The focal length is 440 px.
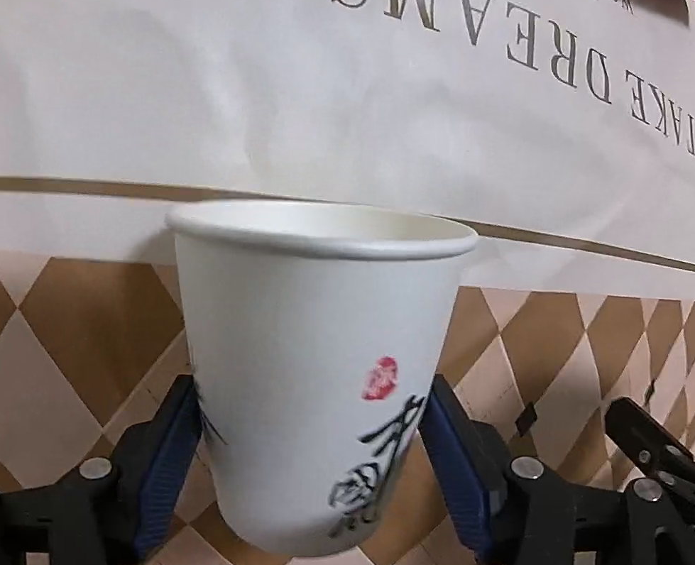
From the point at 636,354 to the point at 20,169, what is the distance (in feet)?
1.07

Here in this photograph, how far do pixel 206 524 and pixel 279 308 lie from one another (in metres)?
0.13

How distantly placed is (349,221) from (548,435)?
0.552 ft

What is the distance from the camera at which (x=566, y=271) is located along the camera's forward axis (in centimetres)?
19.3

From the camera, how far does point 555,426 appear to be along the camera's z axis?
0.688 ft

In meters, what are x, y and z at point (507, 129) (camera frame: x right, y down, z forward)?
(0.070, -0.065, 0.170)

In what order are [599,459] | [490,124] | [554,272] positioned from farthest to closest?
[599,459] → [554,272] → [490,124]

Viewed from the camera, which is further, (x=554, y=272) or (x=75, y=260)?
(x=554, y=272)

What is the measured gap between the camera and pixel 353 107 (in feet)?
0.48

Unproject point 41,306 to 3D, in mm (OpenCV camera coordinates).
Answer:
(-105, 9, 123)

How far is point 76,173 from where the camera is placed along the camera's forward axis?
0.12m

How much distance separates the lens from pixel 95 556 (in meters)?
0.05

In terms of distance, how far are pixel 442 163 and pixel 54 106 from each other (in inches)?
5.71

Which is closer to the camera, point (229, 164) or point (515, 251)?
point (229, 164)

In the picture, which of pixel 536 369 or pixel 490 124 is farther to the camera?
pixel 536 369

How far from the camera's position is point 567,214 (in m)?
0.19

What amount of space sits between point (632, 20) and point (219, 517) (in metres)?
0.35

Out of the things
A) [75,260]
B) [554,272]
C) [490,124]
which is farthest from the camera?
[554,272]

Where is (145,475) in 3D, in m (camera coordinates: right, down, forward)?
(-0.040, 0.039, 0.074)

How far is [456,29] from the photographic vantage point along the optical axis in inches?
6.12

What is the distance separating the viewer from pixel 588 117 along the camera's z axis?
0.19 metres

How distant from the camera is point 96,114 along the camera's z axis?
4.70 inches

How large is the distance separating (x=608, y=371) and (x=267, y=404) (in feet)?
0.71
